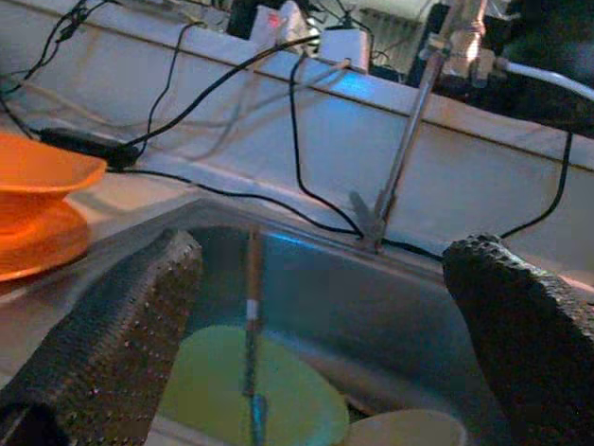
1. Which sits closer to the camera, the thin stick-like utensil at (252, 319) or the surface at (217, 122), in this frame?
A. the thin stick-like utensil at (252, 319) B. the surface at (217, 122)
A
2. Which sits closer to the camera, the surface at (518, 423) or the surface at (244, 173), in this frame?
A. the surface at (518, 423) B. the surface at (244, 173)
A
3. Estimate the camera's range to the surface at (342, 347).
A. 116 cm B. 55 cm
B
4. what is distance of the surface at (58, 26) to the camera
A. 7 cm B. 61 cm C. 15 cm D. 30 cm
B
5. How far away does the surface at (339, 124) sit from the point where this was shot?
A. 9 cm B. 31 cm C. 17 cm D. 58 cm
D
6. Find the depth of the surface at (86, 20).
A. 59 cm B. 126 cm
A
